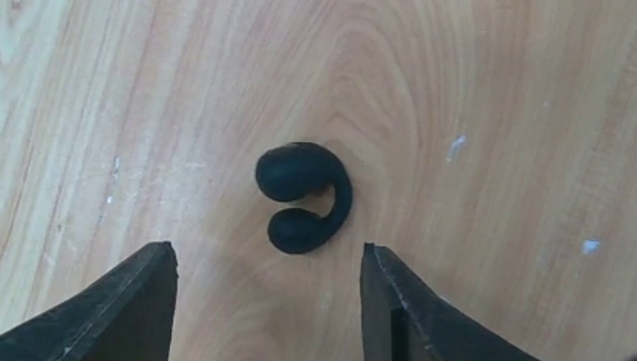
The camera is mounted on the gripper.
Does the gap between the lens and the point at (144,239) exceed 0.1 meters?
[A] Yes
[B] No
A
